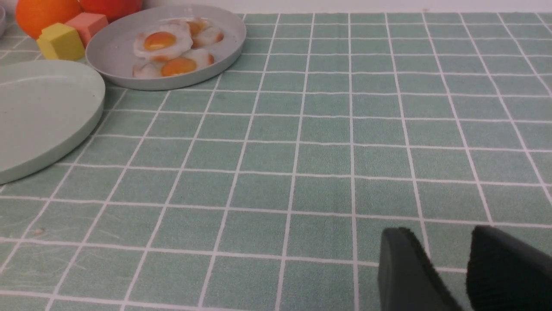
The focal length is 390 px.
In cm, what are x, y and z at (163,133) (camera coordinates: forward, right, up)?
(37.3, -11.5, 2.8)

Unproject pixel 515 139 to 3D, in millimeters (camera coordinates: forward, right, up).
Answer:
(343, 201, 20)

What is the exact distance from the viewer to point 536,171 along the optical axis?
1.030ft

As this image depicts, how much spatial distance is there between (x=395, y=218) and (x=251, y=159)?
0.428ft

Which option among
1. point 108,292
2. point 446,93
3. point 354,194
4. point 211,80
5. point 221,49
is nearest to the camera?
point 108,292

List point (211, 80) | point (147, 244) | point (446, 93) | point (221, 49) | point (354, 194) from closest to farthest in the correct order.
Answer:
point (147, 244)
point (354, 194)
point (446, 93)
point (211, 80)
point (221, 49)

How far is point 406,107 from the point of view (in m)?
0.386

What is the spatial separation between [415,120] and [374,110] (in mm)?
39

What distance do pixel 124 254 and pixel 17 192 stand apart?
0.411 ft

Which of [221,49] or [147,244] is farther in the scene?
[221,49]

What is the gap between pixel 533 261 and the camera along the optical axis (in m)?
0.090

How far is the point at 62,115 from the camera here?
15.40 inches

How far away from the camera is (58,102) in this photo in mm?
409

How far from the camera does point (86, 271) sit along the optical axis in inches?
10.52

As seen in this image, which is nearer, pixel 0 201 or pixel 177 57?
pixel 0 201

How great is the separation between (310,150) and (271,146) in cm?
3.6

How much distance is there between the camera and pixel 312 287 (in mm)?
251

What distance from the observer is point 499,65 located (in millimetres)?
432

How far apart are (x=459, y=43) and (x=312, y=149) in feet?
0.854

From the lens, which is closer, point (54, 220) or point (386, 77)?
point (54, 220)

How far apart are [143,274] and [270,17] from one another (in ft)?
1.342

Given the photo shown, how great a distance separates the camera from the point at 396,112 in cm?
38.0

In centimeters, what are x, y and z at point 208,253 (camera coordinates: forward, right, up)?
(27.3, -5.3, -6.3)
